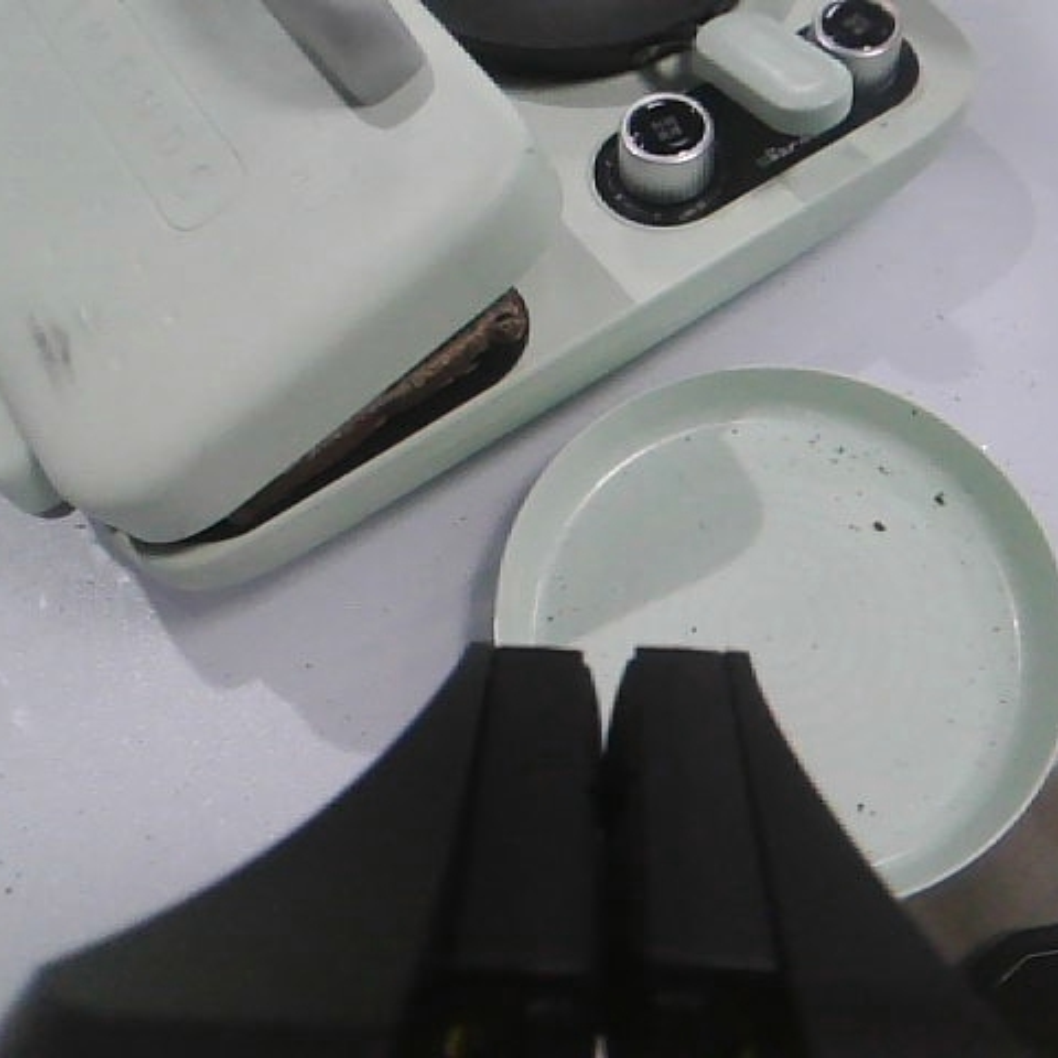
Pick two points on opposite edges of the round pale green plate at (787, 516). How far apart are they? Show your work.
True size ≈ 18.3 cm
Opposite edges: (575, 438), (1057, 744)
Size in pixels = √((1057 − 575)² + (744 − 438)²) = 571 px
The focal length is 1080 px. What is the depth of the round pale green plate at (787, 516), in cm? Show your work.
Depth = focal length × true size ÷ size in pixels = 1080 × 18.3 ÷ 571 = 34.6 cm
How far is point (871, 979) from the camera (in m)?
0.07
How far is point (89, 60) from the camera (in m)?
0.33
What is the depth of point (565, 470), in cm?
38.1
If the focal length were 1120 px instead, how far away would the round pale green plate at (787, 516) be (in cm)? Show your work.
Depth = focal length × true size ÷ size in pixels = 1120 × 18.3 ÷ 571 = 35.9 cm
